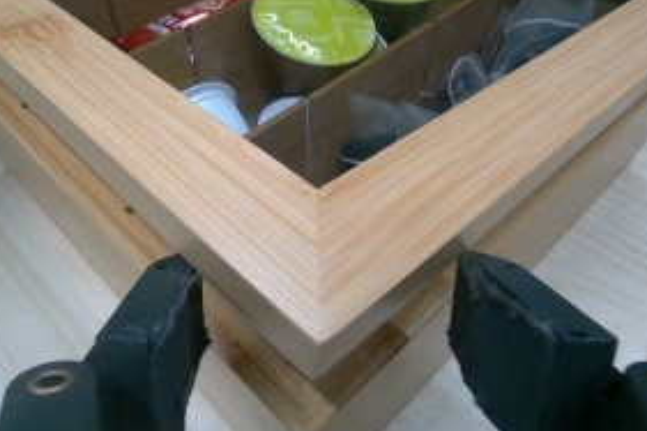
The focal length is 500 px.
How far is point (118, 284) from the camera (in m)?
0.187
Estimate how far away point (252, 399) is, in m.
0.094
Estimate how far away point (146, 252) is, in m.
0.118
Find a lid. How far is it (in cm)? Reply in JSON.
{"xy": [314, 24], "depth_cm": 20.7}
